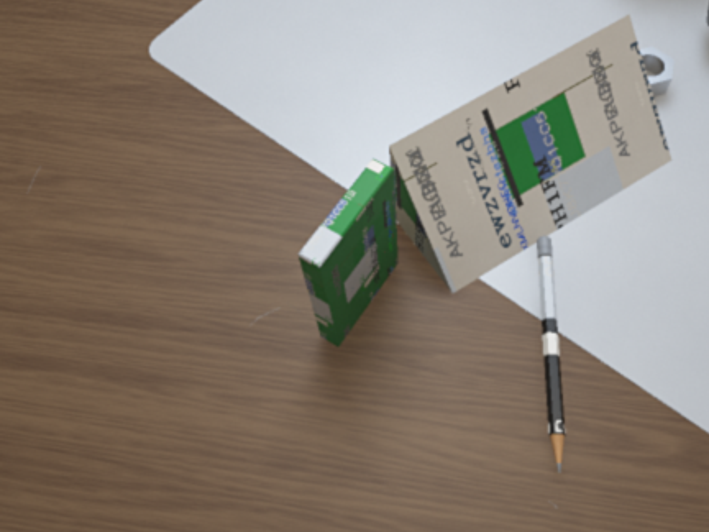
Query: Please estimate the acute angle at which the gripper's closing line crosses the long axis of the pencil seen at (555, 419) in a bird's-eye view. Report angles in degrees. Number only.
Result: 86
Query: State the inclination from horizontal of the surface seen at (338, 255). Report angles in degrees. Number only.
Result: 89
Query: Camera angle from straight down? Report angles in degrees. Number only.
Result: 28
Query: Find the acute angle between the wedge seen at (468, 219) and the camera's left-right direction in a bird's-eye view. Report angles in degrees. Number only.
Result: 32
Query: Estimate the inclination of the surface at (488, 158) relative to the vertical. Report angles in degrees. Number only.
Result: 42
